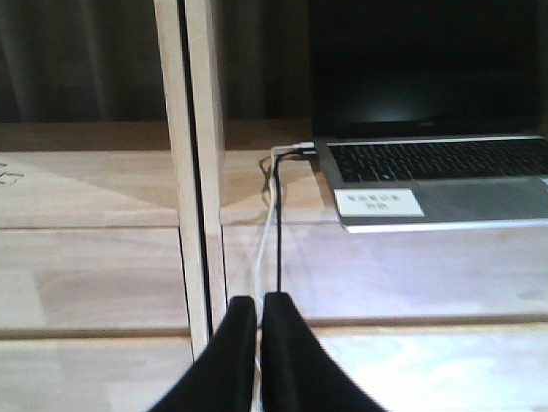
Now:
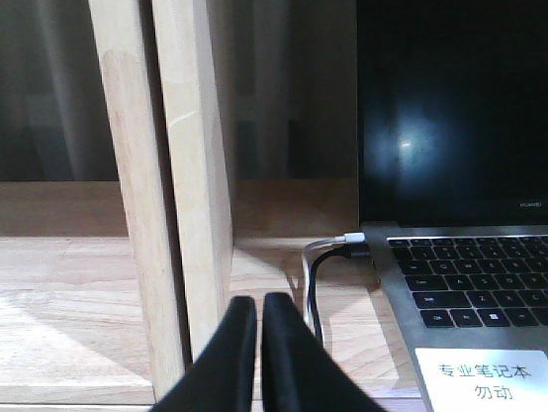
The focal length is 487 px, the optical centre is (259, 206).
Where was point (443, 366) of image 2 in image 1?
[350, 196]
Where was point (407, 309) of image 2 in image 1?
[334, 175]
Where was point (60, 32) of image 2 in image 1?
[92, 10]
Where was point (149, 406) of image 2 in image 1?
[175, 227]
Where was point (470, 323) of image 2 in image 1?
[371, 180]
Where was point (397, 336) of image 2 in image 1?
[326, 190]
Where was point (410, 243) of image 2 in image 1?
[342, 146]
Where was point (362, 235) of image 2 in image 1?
[311, 142]
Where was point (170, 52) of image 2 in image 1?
[191, 2]
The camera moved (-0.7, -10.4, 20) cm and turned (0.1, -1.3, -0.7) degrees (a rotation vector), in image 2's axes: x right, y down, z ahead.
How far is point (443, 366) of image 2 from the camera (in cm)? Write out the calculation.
In image 1: (350, 196)
Lens distortion: small
With the camera's turn undone = (350, 196) rotated by (-0.1, 1.3, 0.7) degrees = (362, 198)
Parallax in y = 198 − 366 = -168 px
Pixels from centre = 198 − 206 = -8 px
Depth = (focal length × move down − pixels from centre × move ahead) ÷ parallax = (487 × (-10.4) − (-8) × 20) ÷ (-168) = (-5064.8 − (-160)) ÷ (-168) = -4904.8 ÷ (-168) = 29.2 cm
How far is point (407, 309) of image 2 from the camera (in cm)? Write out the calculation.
In image 1: (334, 175)
Lens distortion: small
With the camera's turn undone = (334, 175) rotated by (-0.1, 1.3, 0.7) degrees = (346, 177)
Parallax in y = 177 − 309 = -132 px
Pixels from centre = 177 − 206 = -29 px
Depth = (focal length × move down − pixels from centre × move ahead) ÷ parallax = (487 × (-10.4) − (-29) × 20) ÷ (-132) = (-5064.8 − (-580)) ÷ (-132) = -4484.8 ÷ (-132) = 34.0 cm
